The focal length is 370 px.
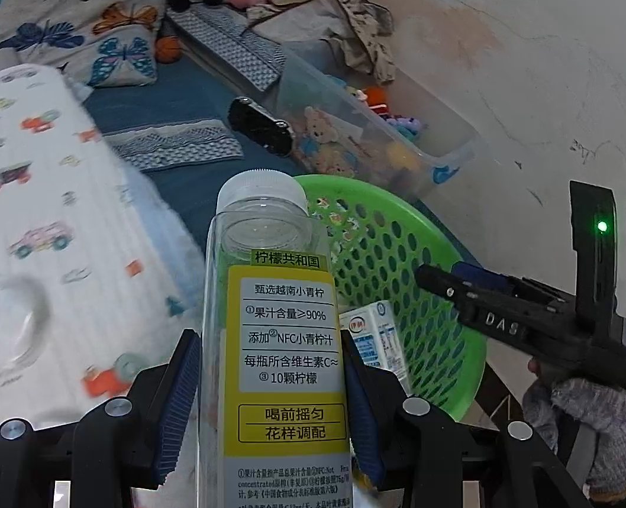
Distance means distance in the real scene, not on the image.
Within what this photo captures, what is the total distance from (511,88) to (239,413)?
0.881 m

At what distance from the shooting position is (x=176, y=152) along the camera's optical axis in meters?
0.738

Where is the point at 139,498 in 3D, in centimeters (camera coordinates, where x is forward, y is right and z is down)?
(15.7, -9.4, 14.3)

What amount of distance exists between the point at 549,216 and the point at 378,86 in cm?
54.5

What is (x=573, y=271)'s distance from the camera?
0.748 m

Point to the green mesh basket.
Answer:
[383,223]

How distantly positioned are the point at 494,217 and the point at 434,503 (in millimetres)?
928

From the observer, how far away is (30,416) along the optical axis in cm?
15.4

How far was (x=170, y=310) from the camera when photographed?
0.765ft

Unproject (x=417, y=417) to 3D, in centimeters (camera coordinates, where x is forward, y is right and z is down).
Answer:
(7.8, 2.6, 3.8)

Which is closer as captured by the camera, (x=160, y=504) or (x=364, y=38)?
(x=160, y=504)

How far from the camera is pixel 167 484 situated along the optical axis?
169 mm

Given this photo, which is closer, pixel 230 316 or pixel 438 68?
pixel 230 316

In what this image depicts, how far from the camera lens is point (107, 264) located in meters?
0.233

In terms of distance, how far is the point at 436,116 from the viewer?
0.841m

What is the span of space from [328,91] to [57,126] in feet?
1.734

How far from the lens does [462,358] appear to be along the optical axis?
328mm

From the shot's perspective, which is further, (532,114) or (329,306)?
(532,114)
